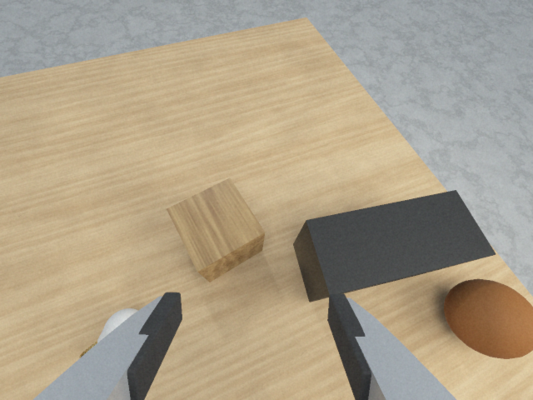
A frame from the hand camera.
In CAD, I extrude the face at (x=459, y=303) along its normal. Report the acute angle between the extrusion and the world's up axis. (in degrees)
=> About 77°.
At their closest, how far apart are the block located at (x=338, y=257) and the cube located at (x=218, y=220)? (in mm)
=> About 31 millimetres.
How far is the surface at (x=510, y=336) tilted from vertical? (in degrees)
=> About 55°.
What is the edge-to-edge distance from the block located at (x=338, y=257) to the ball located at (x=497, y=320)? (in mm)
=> About 13 millimetres.
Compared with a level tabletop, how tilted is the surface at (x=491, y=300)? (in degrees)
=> About 36°.
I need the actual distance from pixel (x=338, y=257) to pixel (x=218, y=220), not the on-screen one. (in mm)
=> About 92 millimetres.
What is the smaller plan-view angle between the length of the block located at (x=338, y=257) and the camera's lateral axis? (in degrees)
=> About 13°.
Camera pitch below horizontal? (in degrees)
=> About 64°.
